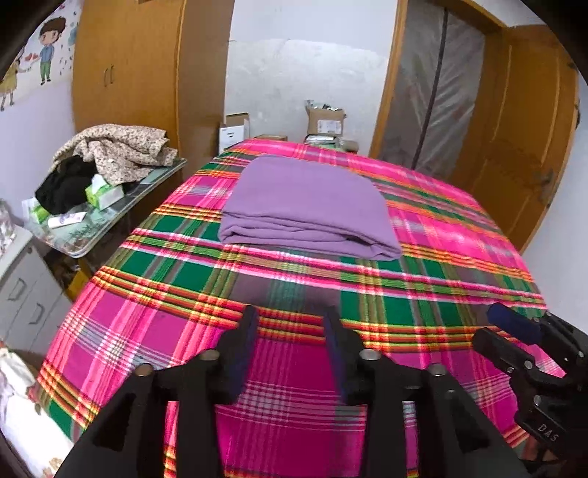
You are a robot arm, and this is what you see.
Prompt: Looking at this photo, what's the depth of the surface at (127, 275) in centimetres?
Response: Estimated at 20.7 centimetres.

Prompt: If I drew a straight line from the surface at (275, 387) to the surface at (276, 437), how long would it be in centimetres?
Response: roughly 4.1 centimetres

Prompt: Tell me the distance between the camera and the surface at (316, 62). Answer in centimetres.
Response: It's about 95.5 centimetres away.

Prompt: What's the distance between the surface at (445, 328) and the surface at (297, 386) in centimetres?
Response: It's about 17.5 centimetres.

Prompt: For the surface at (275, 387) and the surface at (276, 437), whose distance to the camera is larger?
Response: The surface at (275, 387) is farther.

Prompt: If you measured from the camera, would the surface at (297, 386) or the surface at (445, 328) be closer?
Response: The surface at (297, 386), I think.

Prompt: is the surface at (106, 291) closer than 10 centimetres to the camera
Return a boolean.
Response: False

